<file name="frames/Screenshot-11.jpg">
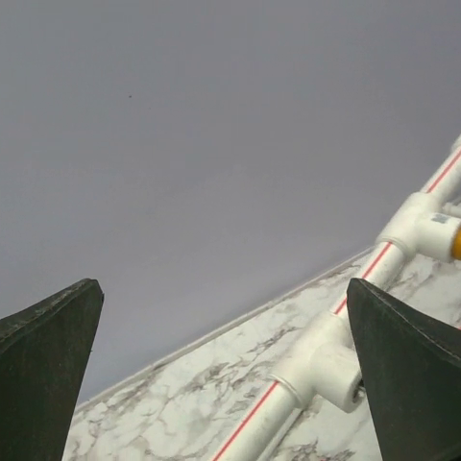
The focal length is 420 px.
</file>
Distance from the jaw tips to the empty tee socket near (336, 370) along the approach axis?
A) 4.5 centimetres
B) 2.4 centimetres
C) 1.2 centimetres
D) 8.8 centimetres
B
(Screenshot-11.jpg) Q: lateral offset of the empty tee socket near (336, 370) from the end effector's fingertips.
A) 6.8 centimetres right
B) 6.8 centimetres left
A
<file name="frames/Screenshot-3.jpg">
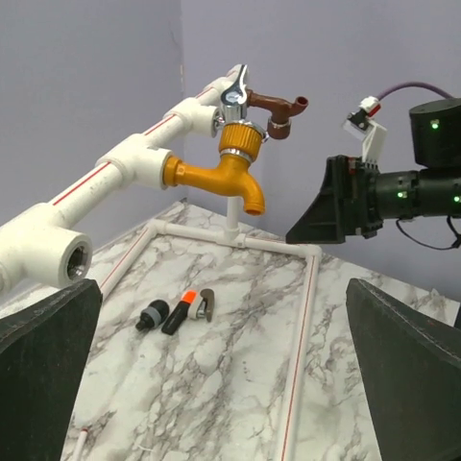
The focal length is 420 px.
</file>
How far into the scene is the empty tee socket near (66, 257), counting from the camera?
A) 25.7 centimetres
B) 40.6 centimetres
A
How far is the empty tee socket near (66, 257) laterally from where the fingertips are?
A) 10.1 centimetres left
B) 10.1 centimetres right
A
